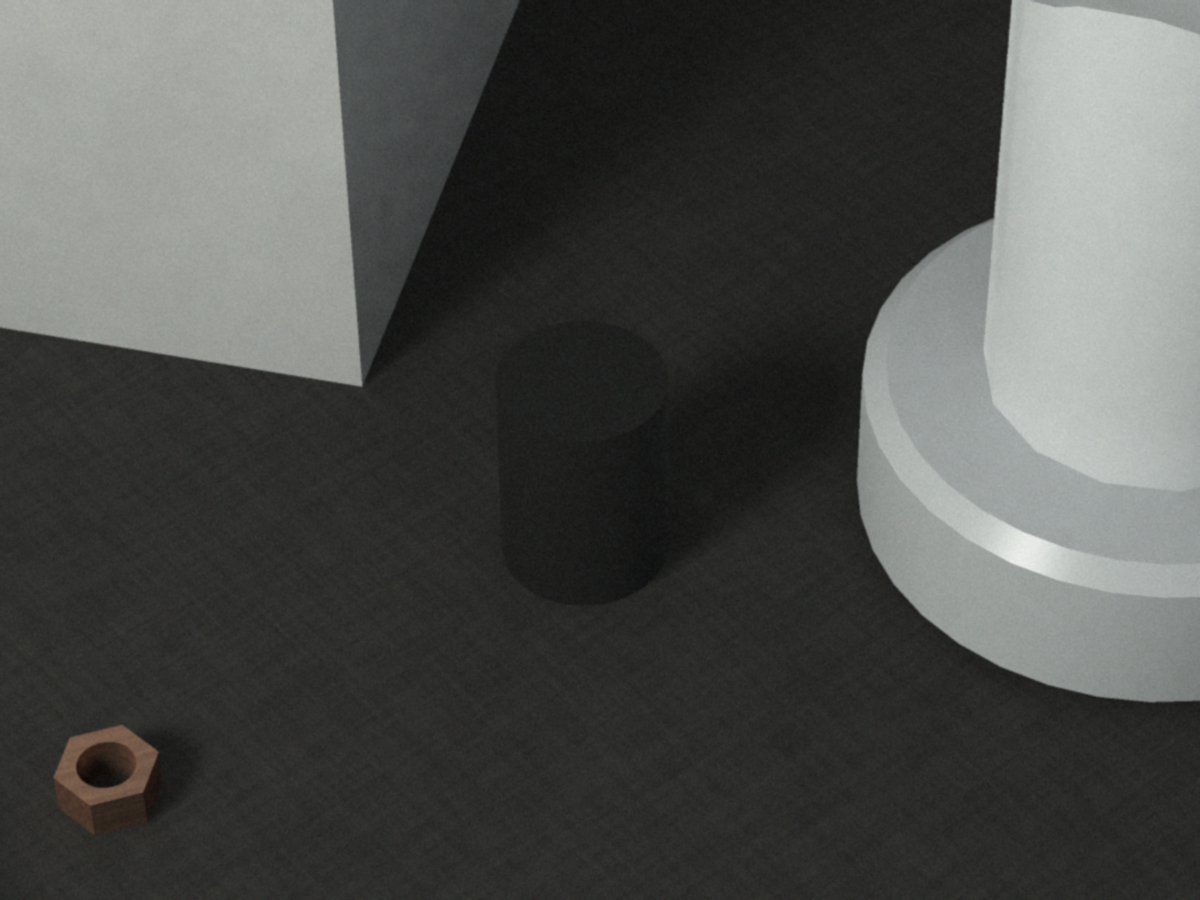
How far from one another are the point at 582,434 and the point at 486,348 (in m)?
0.081

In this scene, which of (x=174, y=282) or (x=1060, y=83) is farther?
(x=174, y=282)

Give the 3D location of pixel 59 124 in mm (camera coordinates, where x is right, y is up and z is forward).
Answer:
(-100, 60, 717)

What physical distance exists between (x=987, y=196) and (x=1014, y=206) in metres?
0.127

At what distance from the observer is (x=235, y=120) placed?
706mm

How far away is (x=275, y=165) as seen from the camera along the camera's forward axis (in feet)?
2.333

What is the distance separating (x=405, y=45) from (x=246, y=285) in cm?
5.5

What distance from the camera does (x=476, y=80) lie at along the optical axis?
801 millimetres

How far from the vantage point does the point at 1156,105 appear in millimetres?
616

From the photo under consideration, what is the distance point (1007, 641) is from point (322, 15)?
0.535ft

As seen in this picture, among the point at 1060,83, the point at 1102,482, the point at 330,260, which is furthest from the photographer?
the point at 330,260

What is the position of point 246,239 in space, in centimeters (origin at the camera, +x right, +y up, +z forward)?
(-6.6, 3.9, 72.6)

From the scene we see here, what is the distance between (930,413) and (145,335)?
0.523 ft

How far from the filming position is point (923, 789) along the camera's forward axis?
675mm

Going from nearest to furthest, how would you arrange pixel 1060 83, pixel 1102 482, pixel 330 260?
pixel 1060 83 → pixel 1102 482 → pixel 330 260

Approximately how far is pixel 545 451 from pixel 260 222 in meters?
0.081

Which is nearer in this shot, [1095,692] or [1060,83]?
[1060,83]

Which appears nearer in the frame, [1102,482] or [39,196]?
[1102,482]

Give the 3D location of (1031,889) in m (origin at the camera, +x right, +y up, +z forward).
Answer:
(0.073, -0.074, 0.659)

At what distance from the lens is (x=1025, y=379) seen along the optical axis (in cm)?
67.7

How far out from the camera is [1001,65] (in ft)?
2.665

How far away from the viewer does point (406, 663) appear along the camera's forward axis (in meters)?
0.697

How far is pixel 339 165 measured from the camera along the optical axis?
0.707 metres
